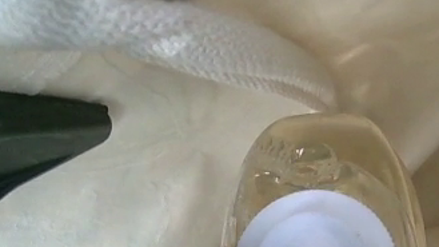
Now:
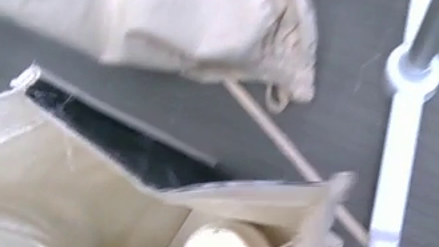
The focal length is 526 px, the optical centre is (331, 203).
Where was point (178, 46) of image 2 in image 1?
out of view
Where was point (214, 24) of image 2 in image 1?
out of view
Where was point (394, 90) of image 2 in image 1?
out of view
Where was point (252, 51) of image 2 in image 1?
out of view
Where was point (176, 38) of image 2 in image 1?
out of view
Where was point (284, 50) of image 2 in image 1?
out of view
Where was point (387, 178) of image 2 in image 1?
out of view
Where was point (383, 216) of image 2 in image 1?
out of view
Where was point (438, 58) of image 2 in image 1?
out of view
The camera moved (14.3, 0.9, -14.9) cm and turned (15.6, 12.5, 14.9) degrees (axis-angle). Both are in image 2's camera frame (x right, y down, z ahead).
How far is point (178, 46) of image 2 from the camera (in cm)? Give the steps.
Match in image 1: out of view, so can't triangulate
Estimated depth ≈ 43.7 cm
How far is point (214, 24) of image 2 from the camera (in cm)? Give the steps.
Match in image 1: out of view, so can't triangulate
Estimated depth ≈ 43.1 cm
